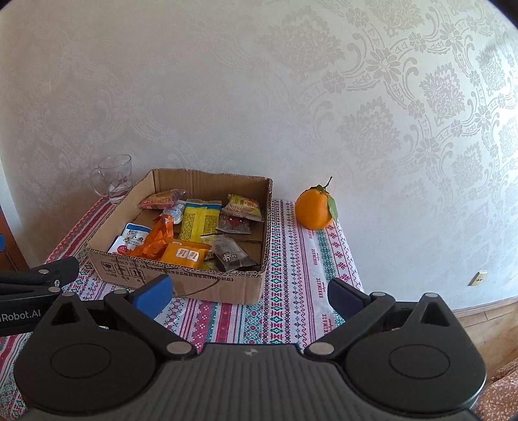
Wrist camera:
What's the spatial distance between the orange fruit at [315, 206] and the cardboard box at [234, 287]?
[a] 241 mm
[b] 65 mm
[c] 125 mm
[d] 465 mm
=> a
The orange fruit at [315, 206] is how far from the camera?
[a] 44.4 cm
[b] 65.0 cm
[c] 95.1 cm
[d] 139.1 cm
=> a
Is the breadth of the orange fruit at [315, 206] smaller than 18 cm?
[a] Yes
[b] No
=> a
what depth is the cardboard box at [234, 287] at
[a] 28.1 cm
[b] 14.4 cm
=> a
